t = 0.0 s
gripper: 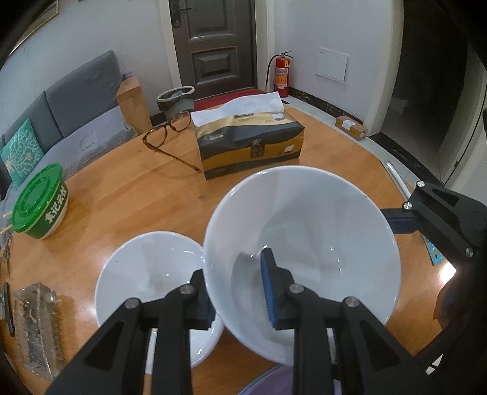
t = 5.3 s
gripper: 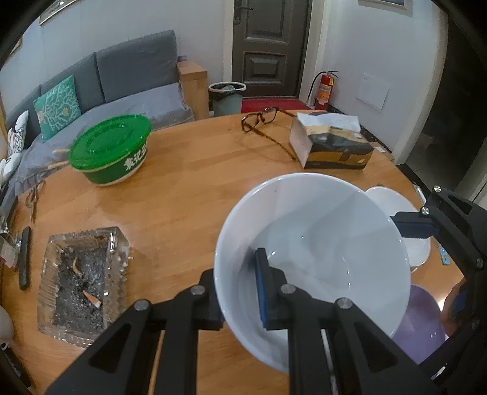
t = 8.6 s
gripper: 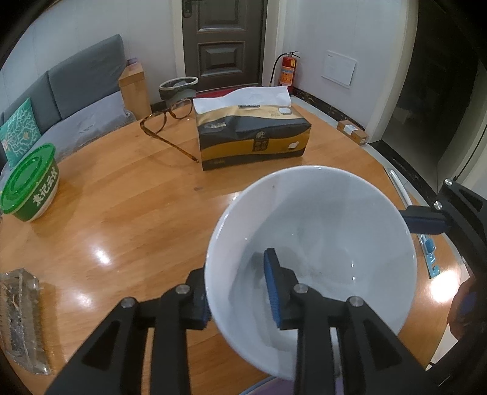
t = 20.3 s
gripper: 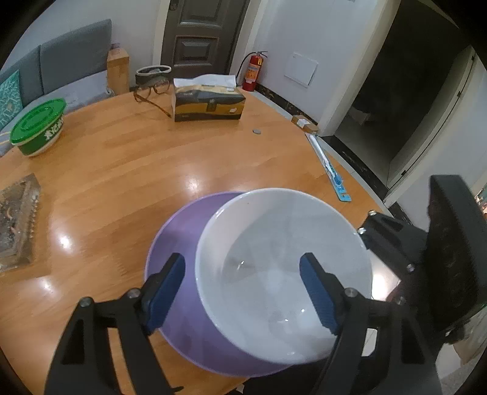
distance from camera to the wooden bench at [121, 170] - 246 millimeters
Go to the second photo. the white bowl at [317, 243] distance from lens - 136 millimeters
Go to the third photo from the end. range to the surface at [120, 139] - 249 millimeters
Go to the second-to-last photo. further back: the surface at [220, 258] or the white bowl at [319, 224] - the white bowl at [319, 224]
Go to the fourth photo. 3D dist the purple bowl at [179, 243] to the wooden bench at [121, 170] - 169 millimeters
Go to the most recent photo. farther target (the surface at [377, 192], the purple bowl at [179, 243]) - the surface at [377, 192]
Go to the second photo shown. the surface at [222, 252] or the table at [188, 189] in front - the surface at [222, 252]
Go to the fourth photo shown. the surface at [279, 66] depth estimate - 1444 millimeters
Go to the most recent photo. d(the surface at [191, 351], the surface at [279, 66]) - 2049 millimeters
